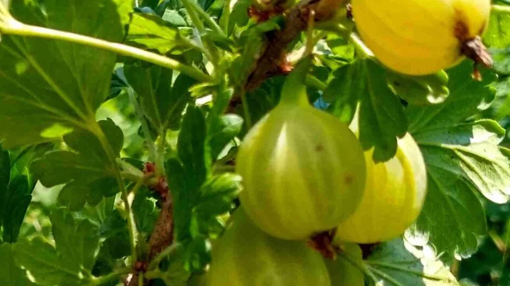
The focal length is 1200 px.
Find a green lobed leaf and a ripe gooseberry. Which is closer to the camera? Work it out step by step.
Green lobed leaf: at (44, 66), depth ≈ 19.3 cm
Ripe gooseberry: at (300, 168), depth ≈ 17.0 cm
Comparison: 17.0 < 19.3
Answer: ripe gooseberry
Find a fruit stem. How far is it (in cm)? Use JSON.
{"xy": [296, 85], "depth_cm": 18.2}
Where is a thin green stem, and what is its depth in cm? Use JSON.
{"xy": [103, 45], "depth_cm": 18.8}
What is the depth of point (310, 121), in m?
0.174
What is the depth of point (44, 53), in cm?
19.2
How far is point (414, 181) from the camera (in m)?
0.191
